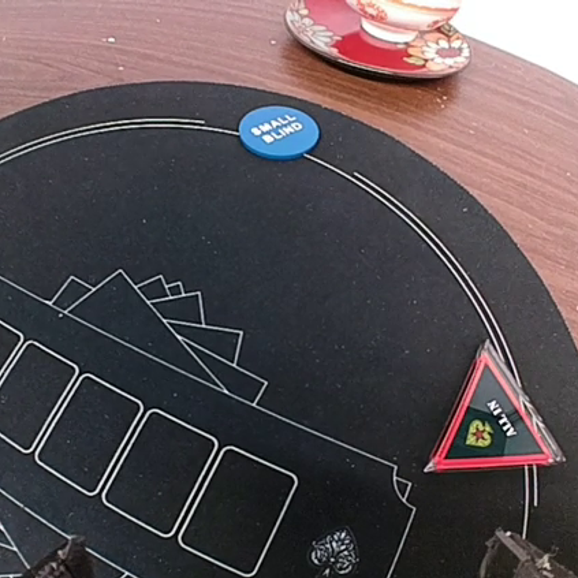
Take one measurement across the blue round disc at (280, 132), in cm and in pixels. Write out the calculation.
Actual span: about 4.8 cm
Edges: (239, 132), (319, 132)
Span in the image = 319 - 239 = 80 px
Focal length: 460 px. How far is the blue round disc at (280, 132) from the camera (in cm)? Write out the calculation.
Depth = focal length * actual span / span in the image = 460 * 4.8 / 80 = 27.6 cm
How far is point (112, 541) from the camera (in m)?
0.16
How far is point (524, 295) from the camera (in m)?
0.23
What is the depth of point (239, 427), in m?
0.19
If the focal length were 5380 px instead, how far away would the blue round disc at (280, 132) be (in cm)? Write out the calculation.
Depth = focal length * actual span / span in the image = 5380 * 4.8 / 80 = 322.8 cm
